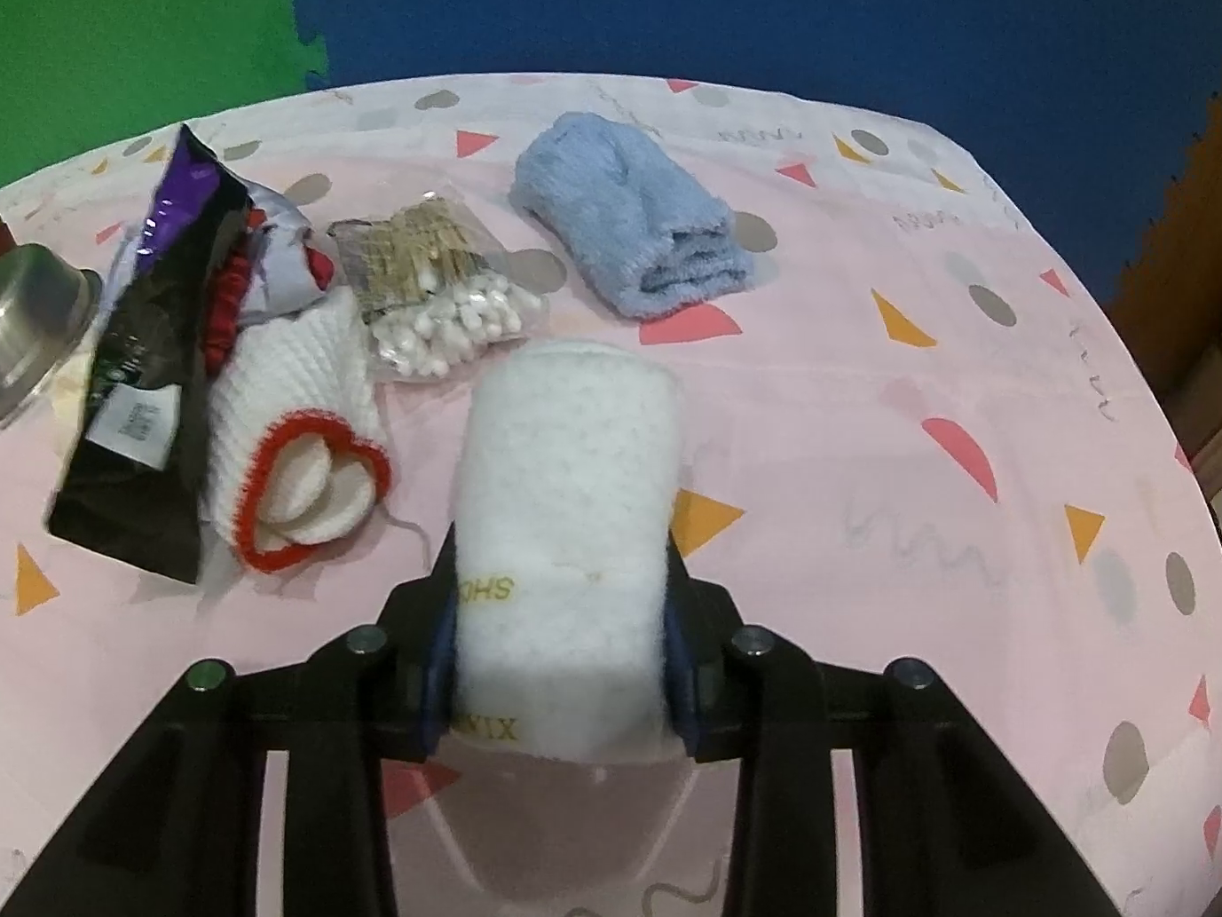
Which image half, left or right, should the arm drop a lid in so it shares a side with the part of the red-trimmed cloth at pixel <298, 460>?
left
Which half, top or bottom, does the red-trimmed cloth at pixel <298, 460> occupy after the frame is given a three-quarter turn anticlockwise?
top
